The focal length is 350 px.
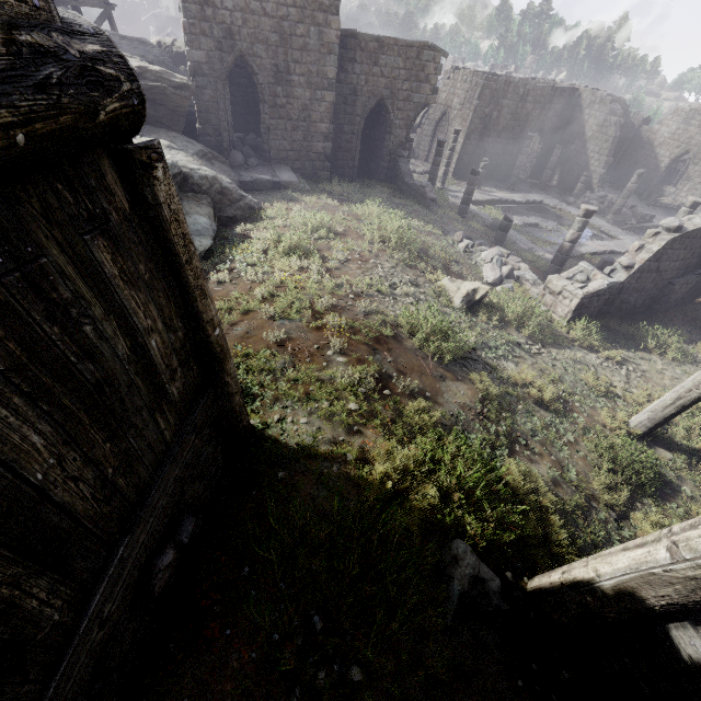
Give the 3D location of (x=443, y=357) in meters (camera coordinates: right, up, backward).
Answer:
(1.97, -0.15, -7.47)

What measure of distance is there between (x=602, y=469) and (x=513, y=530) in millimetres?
3264

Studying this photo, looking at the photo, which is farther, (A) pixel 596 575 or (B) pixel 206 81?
(B) pixel 206 81

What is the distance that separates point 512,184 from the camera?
28531 millimetres

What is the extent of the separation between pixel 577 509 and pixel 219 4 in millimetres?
18907

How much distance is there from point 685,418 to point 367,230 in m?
10.3

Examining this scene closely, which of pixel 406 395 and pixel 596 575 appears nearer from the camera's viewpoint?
pixel 596 575

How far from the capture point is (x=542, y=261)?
56.6 feet

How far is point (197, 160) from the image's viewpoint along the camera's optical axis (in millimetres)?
12922

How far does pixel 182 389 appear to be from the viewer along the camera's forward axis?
112 inches

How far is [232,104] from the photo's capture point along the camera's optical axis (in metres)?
19.4

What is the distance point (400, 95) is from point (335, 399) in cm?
1884

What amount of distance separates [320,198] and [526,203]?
19.0 m

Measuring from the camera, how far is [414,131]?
35.4 m

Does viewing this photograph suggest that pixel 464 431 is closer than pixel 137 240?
No

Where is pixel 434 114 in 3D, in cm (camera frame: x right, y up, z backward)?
(725, 2043, -3034)

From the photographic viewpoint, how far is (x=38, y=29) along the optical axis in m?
1.43

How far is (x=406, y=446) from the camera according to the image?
5234mm

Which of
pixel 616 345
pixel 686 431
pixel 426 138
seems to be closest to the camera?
pixel 686 431

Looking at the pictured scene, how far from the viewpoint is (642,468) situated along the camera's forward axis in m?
7.05

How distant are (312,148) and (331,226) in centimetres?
784

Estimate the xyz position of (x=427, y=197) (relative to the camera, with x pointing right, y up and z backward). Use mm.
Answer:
(3955, 7826, -17953)

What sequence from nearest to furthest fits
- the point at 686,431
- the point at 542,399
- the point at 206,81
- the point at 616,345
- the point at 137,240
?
the point at 137,240, the point at 542,399, the point at 686,431, the point at 616,345, the point at 206,81
